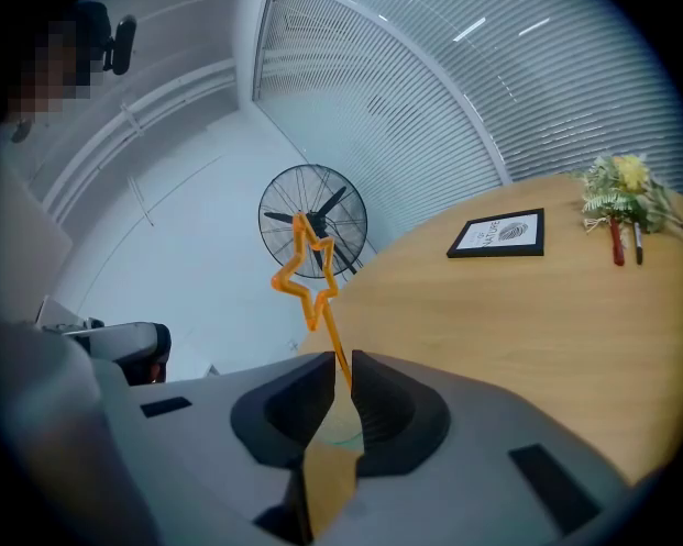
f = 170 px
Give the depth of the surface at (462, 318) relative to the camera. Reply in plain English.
About 21.9 cm from the camera.
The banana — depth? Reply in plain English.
The camera can't see the banana from here.
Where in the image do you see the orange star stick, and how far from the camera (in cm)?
(307, 271), 119.8 cm
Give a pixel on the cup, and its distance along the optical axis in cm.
No cup in view, so I can't say.
